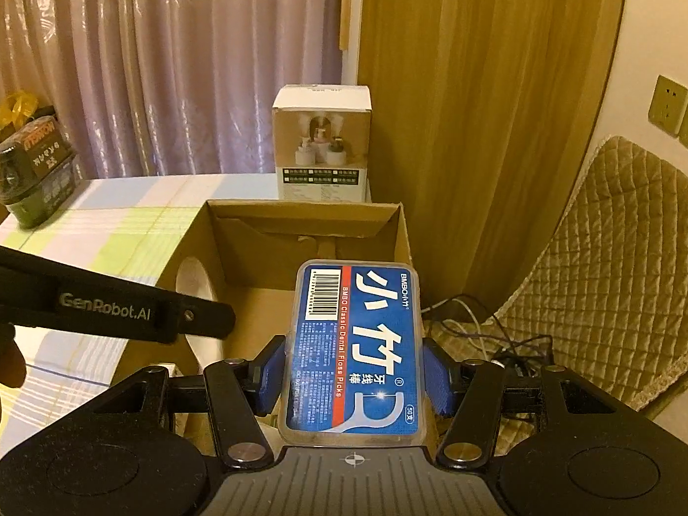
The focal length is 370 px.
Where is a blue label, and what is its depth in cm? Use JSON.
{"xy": [353, 380], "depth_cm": 11.2}
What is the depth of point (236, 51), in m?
1.22
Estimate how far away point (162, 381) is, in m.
0.08
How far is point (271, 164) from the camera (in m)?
1.55
